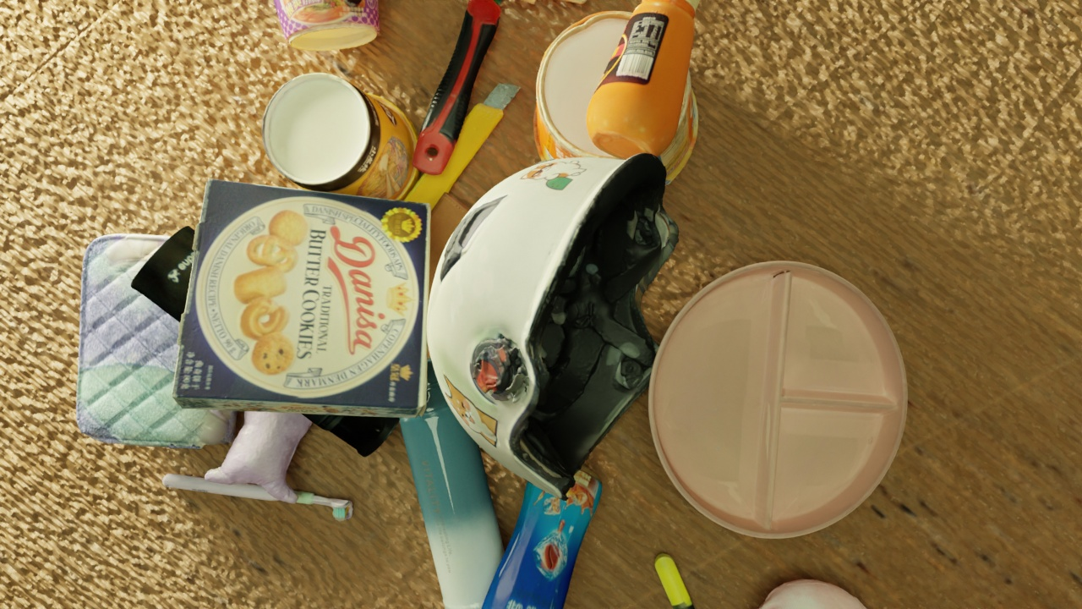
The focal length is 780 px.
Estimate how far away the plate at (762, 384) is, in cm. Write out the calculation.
Opposite edges: (778, 261), (778, 539)
Physical span across the view ≈ 23.3 cm
Span in the image = 539 − 261 = 278 px
Depth = focal length × physical span ÷ span in the image = 780 × 23.3 ÷ 278 = 65.4 cm
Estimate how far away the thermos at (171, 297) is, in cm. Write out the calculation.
Opposite edges: (155, 251), (373, 452)
Physical span across the view ≈ 26.0 cm
Span in the image = √((373 − 155)² + (452 − 251)²) = 297 px
Depth = focal length × physical span ÷ span in the image = 780 × 26.0 ÷ 297 = 68.3 cm
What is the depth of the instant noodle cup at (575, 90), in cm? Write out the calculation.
Opposite edges: (572, 24), (670, 182)
Physical span across the view ≈ 15.7 cm
Span in the image = √((670 − 572)² + (182 − 24)²) = 186 px
Depth = focal length × physical span ÷ span in the image = 780 × 15.7 ÷ 186 = 65.8 cm
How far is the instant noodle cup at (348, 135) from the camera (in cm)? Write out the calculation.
Opposite edges: (261, 133), (416, 134)
Physical span across the view ≈ 13.6 cm
Span in the image = √((416 − 261)² + (134 − 133)²) = 155 px
Depth = focal length × physical span ÷ span in the image = 780 × 13.6 ÷ 155 = 68.4 cm
